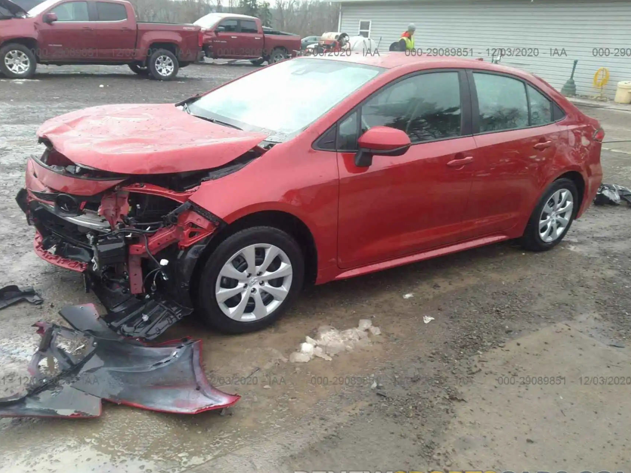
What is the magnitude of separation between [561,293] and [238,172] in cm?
284

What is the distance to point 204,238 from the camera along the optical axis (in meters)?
3.01

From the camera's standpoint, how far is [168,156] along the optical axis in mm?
3007

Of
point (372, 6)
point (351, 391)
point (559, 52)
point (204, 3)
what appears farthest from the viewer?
point (204, 3)

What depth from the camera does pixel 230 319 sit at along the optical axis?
10.8 ft

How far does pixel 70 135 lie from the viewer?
3387 millimetres

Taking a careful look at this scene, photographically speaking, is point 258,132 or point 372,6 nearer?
point 258,132

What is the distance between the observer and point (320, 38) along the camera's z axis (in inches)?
1118

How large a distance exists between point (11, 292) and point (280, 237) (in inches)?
72.5

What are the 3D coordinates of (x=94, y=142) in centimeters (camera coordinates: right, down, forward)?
(-129, -55, 317)

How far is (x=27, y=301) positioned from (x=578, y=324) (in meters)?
3.81

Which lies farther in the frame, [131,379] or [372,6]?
[372,6]

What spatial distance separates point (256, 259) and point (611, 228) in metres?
4.52

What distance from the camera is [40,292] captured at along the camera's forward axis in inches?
145

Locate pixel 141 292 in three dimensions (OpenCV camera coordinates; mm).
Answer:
(-1012, 326, 3151)

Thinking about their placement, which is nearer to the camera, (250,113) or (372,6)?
(250,113)

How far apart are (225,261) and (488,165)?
224 cm

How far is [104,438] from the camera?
252 centimetres

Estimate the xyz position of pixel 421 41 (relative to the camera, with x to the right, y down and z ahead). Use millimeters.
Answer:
(4380, -8016, 22731)

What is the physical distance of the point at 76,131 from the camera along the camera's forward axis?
3.45 meters

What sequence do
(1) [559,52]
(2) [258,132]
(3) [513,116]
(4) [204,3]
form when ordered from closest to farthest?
(2) [258,132]
(3) [513,116]
(1) [559,52]
(4) [204,3]

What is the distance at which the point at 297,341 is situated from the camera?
3434 mm

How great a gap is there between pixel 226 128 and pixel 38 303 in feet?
5.52
